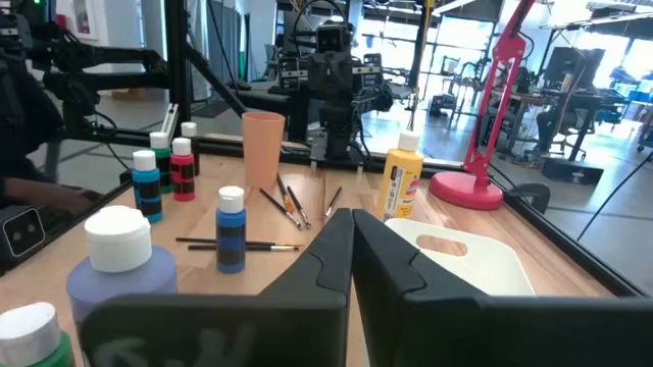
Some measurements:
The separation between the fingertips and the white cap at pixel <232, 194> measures 0.267 m.
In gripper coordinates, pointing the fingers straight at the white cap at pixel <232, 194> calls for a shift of 0.109 m left and 0.077 m down.
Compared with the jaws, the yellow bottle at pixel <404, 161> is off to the right.
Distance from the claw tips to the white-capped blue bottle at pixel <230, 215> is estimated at 0.273 m.
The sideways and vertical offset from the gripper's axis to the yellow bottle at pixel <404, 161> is 0.093 m right and 0.066 m down.
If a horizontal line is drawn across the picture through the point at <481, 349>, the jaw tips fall above it.
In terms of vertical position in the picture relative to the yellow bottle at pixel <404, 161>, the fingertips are further down.
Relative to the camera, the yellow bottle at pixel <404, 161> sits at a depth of 0.429 m.
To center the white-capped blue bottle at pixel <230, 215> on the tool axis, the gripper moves 0.113 m left and 0.100 m down.
